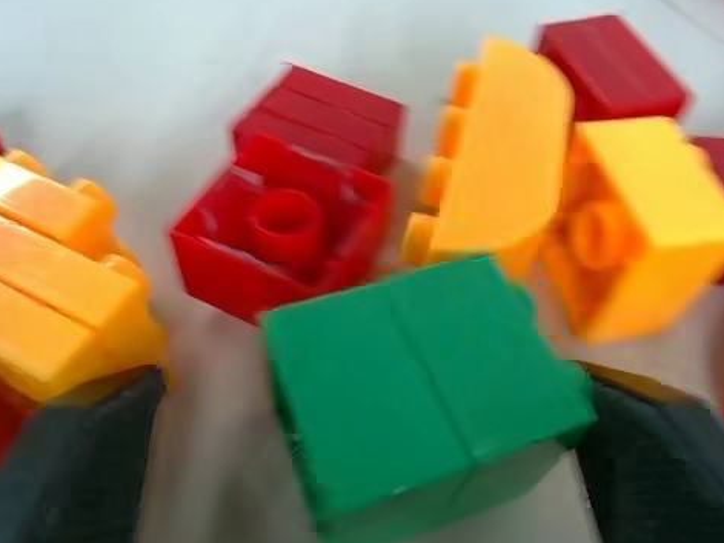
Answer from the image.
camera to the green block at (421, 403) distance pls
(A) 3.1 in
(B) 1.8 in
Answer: A
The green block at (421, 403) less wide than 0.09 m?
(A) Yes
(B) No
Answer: A
